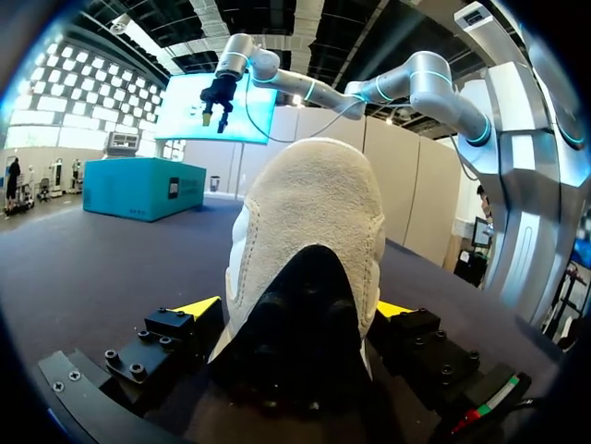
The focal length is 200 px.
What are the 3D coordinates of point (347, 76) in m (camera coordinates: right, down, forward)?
(1.402, -3.919, 3.861)

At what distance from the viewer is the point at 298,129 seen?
6.939ft

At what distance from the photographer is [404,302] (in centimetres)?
19.3

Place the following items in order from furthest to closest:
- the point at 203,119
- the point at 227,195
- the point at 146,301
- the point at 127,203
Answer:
the point at 227,195
the point at 203,119
the point at 127,203
the point at 146,301

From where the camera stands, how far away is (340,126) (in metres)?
2.026

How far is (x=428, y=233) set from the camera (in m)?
2.219

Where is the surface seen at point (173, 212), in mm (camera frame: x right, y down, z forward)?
(-321, -38, 448)

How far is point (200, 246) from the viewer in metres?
0.276

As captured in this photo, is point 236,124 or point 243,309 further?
point 236,124

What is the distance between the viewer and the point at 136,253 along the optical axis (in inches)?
7.71

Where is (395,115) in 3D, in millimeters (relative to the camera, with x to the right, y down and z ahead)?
(2657, -2904, 4002)

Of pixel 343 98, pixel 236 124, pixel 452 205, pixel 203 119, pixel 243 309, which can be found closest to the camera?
pixel 243 309

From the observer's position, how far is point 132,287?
132mm

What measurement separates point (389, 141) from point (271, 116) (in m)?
1.476

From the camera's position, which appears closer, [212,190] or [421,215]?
[212,190]

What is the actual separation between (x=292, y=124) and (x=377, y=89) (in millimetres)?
1805

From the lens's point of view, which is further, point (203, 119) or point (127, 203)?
point (203, 119)

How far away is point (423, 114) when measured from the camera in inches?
14.58

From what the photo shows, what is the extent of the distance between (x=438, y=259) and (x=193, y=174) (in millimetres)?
3077

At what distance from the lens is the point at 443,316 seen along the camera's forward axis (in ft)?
0.512

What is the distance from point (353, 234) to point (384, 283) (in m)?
0.216

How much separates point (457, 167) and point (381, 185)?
1351 mm

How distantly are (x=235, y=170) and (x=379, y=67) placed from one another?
401.4 cm
